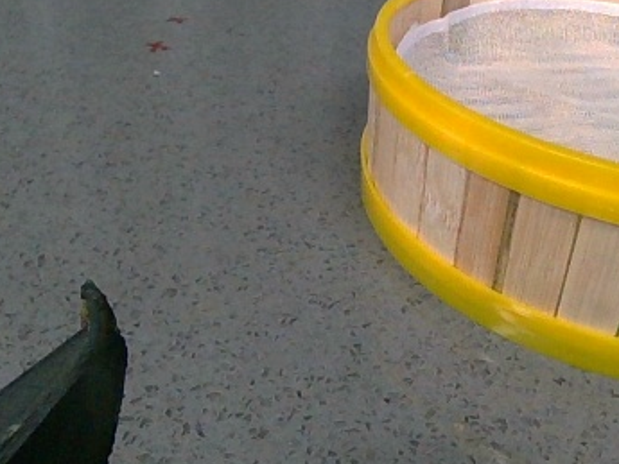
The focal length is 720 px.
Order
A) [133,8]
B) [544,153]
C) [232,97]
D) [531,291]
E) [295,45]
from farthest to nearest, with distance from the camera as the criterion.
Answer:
[133,8] → [295,45] → [232,97] → [531,291] → [544,153]

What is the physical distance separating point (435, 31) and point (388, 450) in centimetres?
20.1

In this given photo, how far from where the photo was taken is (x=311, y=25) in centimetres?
45.9

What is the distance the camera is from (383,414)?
0.651 feet

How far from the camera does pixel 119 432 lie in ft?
0.635

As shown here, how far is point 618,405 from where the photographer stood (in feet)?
0.660

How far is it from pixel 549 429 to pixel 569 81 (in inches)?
7.21

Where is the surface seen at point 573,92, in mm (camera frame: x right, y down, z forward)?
(118, -62, 310)

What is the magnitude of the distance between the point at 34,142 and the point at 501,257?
216 millimetres

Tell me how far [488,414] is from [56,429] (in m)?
0.143

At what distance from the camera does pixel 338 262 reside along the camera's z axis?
0.834 feet

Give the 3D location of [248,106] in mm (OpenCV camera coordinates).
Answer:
(-30, -63, 358)

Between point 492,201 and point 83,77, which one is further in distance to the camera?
point 83,77

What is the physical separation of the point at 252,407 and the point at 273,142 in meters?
0.154

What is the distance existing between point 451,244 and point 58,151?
18.4cm

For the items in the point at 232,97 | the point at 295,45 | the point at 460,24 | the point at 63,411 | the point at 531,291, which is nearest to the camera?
the point at 63,411

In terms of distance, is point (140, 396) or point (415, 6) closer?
point (140, 396)

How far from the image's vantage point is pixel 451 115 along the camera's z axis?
207 mm

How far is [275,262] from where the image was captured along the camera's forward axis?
25.4 centimetres

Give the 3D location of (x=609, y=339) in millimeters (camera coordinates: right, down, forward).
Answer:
(86, 31, 202)

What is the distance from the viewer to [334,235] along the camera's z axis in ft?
0.877

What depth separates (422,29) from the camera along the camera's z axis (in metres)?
0.311

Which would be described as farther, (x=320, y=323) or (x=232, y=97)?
(x=232, y=97)
